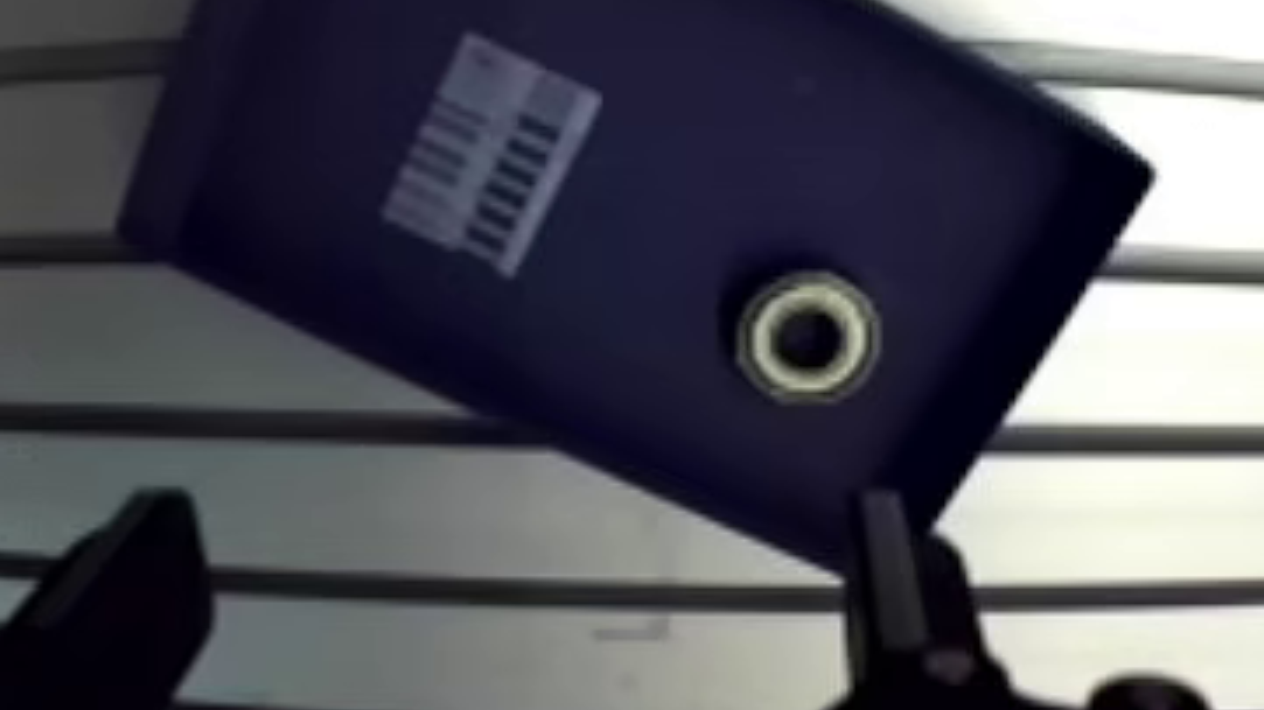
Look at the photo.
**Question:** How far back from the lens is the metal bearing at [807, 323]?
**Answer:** 32.6 centimeters

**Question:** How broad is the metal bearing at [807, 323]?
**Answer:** 3.3 centimeters

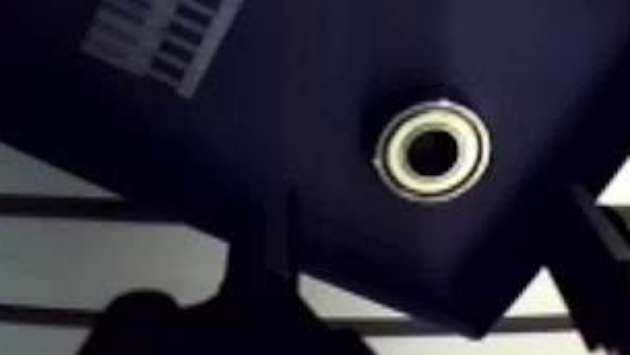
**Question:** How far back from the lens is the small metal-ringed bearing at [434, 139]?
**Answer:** 23.8 centimeters

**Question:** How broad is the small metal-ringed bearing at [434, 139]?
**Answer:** 3.4 centimeters

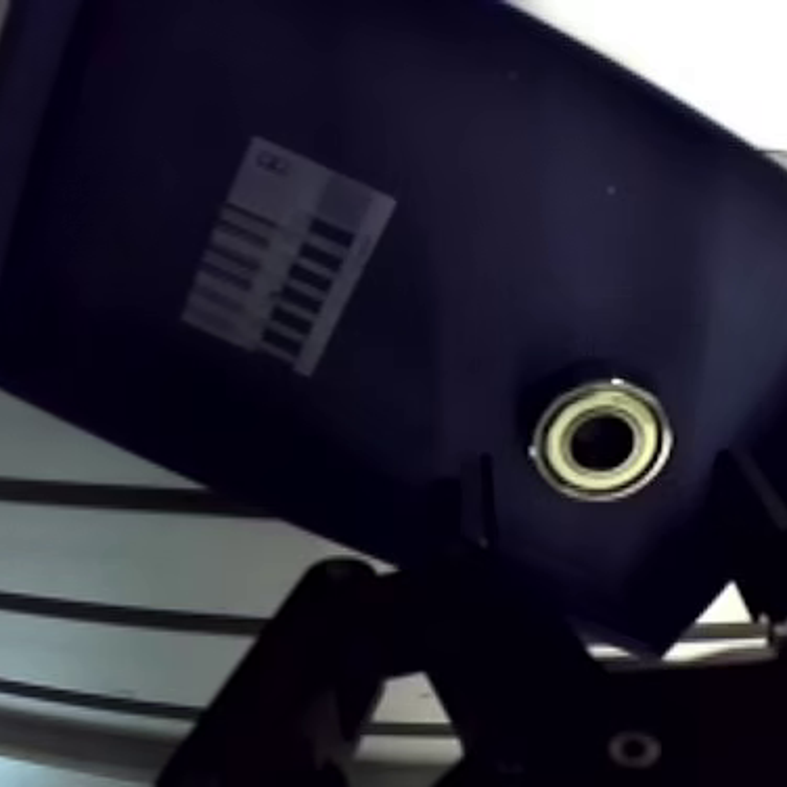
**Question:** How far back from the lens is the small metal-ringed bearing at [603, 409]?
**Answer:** 19.0 centimeters

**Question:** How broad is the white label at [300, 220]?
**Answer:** 3.6 centimeters

